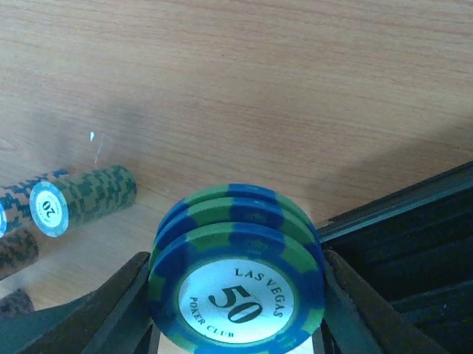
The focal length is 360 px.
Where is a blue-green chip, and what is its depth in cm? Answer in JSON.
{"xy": [235, 295], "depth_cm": 7.2}
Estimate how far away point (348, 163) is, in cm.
22.5
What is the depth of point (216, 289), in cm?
7.2
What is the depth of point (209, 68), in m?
0.254
